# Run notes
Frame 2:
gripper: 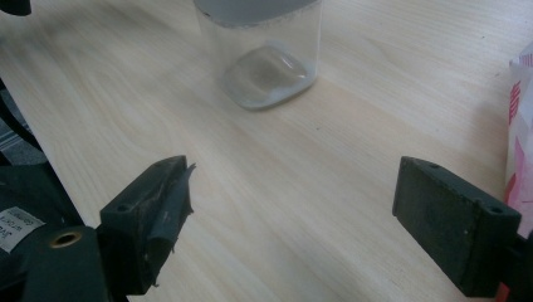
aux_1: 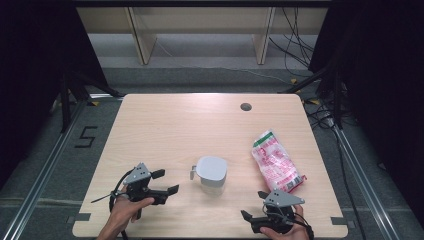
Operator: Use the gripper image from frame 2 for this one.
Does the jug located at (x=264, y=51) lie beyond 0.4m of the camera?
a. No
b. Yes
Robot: a.
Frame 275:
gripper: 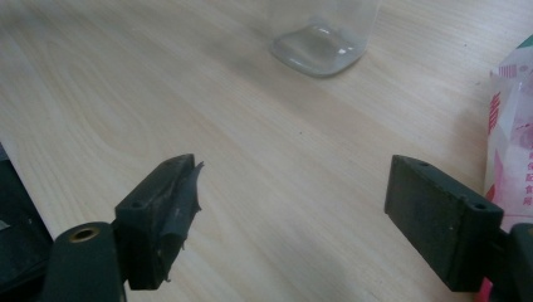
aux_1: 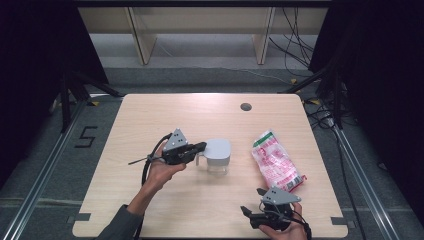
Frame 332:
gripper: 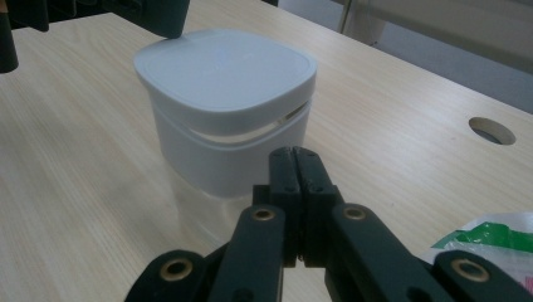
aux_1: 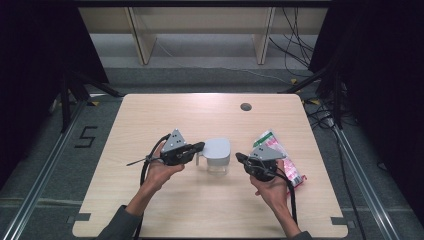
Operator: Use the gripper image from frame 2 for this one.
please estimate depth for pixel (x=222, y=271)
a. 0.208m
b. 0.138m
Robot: b.
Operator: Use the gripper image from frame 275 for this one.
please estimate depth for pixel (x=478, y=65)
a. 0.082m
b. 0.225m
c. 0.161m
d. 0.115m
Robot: b.
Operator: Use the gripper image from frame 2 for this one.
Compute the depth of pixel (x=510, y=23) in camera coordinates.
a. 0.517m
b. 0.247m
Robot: b.
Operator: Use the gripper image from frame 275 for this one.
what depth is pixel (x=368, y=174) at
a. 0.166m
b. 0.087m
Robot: a.
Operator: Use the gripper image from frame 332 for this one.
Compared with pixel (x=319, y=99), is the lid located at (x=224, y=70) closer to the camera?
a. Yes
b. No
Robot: a.
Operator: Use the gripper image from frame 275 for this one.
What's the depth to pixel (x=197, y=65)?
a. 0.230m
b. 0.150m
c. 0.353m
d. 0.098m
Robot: a.
